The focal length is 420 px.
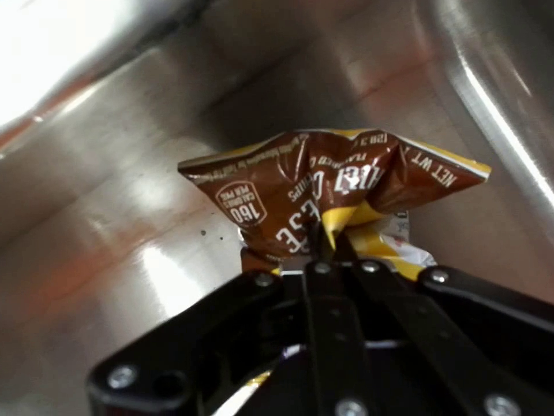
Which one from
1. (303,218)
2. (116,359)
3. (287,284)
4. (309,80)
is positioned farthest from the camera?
(309,80)

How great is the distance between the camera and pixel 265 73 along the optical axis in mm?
178

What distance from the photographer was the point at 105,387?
0.264 feet

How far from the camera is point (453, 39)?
181 millimetres

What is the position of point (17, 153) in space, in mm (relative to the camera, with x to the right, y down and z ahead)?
(-76, -16, 119)

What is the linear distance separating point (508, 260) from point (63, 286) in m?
0.206

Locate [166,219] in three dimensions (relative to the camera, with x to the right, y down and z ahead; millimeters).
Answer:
(-53, 6, 200)

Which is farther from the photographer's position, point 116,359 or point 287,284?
point 287,284

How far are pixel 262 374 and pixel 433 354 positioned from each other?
5.2 centimetres

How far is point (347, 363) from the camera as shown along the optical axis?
0.268ft

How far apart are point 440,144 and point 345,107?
0.140 ft

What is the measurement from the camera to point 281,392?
3.32 inches

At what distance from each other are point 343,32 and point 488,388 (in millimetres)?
146

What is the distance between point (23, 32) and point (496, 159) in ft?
0.580

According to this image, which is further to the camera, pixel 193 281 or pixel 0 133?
pixel 193 281

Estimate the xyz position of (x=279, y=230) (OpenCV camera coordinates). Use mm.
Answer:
(1, 8, 153)

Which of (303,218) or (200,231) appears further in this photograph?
(200,231)

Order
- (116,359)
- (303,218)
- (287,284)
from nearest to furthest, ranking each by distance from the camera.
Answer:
(116,359) → (287,284) → (303,218)

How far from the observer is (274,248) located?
156mm

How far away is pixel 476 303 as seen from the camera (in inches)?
4.45

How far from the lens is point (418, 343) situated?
90 millimetres

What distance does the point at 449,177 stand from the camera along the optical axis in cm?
14.6

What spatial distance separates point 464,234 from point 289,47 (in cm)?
10.7
